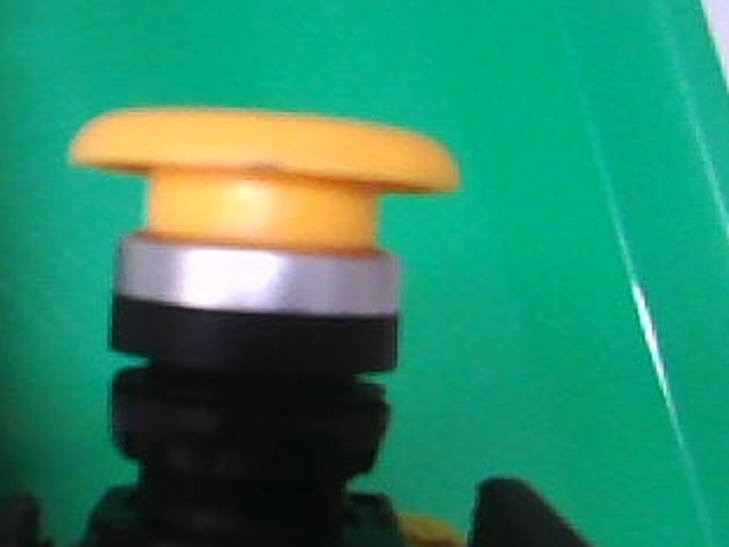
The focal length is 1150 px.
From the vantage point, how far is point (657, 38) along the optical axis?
1.006 feet

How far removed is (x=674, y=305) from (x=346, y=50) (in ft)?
0.357

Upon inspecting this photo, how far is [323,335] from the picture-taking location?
0.315ft

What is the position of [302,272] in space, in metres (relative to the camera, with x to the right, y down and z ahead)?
(-0.005, 0.000, 0.095)

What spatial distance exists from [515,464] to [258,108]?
0.368 ft

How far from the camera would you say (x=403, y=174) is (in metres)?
0.098

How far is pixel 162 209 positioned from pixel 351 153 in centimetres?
1.8

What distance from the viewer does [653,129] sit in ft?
1.018

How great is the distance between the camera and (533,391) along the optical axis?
30.4 centimetres

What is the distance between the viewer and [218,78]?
0.969 ft

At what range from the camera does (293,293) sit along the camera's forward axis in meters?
0.095

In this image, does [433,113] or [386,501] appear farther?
[433,113]

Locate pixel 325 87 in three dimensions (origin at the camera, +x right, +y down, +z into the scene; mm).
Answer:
(-10, -49, 305)

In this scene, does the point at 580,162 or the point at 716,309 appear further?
the point at 580,162

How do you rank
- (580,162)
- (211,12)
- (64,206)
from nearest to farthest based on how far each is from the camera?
(64,206)
(211,12)
(580,162)

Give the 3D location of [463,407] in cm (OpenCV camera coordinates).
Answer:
(2.5, 3.4, 29.7)

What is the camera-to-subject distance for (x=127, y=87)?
286 mm

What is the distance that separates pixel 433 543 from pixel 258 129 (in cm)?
5.0

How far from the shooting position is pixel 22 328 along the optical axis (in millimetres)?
264

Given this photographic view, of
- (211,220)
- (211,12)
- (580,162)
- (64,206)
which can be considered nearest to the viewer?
(211,220)

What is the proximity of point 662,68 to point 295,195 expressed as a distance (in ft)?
0.753

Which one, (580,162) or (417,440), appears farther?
(580,162)

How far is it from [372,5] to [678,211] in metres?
0.097
